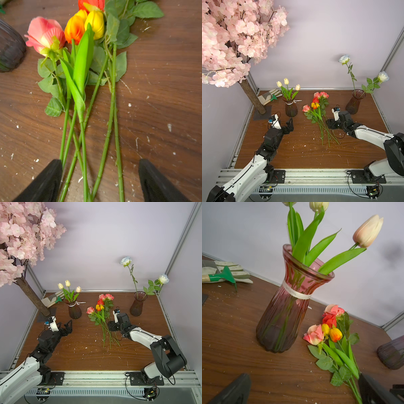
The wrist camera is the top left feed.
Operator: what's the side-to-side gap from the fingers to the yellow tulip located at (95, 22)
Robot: 2 mm right
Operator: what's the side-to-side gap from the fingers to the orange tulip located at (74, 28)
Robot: 33 mm left
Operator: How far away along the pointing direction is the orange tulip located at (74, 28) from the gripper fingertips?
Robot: 154 mm
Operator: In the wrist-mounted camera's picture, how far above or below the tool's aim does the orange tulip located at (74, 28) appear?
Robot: 105 mm up
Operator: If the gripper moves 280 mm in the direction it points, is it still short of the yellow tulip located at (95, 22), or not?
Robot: no
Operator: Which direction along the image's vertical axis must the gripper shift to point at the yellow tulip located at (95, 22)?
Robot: up
